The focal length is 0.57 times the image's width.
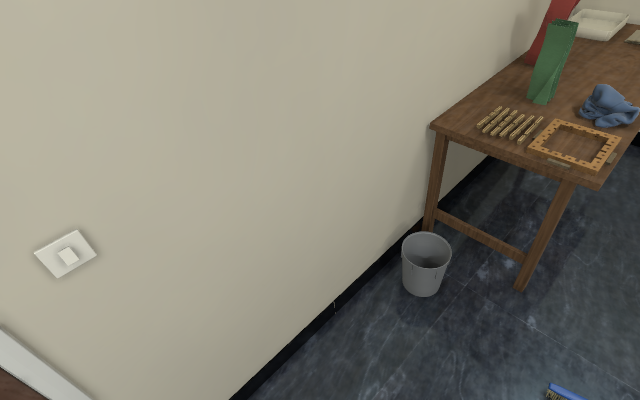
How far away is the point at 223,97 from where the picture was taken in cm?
89.0

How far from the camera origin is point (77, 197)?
75.0cm

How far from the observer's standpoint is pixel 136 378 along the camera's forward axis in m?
1.097

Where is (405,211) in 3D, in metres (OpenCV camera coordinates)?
(0.463, 0.062, 1.997)

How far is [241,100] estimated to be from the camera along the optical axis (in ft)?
3.053

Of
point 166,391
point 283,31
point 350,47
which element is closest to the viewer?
point 283,31

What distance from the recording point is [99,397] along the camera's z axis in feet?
3.368

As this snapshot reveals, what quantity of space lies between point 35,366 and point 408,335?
1.461 meters

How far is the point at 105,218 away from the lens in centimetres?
81.2

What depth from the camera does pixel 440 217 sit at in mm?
2062

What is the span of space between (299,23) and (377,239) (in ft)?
3.943

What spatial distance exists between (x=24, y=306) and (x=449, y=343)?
5.348ft

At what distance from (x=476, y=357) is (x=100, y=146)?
170.4 centimetres

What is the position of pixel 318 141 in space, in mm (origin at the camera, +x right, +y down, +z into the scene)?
(-5, -193, 1216)

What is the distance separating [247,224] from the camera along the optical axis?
1.148 meters

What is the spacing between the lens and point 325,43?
1048 millimetres

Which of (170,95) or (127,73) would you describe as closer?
(127,73)

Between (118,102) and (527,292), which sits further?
(527,292)

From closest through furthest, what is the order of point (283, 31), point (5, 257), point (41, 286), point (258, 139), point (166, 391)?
point (5, 257), point (41, 286), point (283, 31), point (258, 139), point (166, 391)

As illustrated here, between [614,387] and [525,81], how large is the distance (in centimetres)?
146.1

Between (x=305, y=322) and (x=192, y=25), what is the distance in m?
1.356

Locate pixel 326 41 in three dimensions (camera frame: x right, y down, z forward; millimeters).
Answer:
(18, -450, 1048)

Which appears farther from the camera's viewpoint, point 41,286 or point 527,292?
point 527,292
